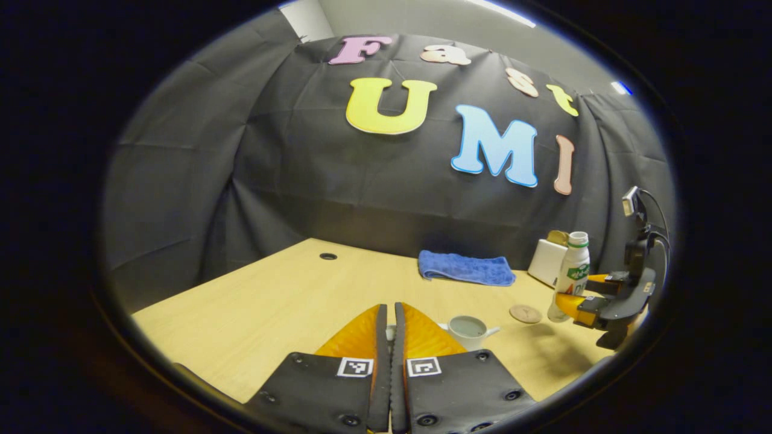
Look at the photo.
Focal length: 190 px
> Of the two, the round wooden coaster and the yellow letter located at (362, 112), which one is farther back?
The yellow letter is farther.
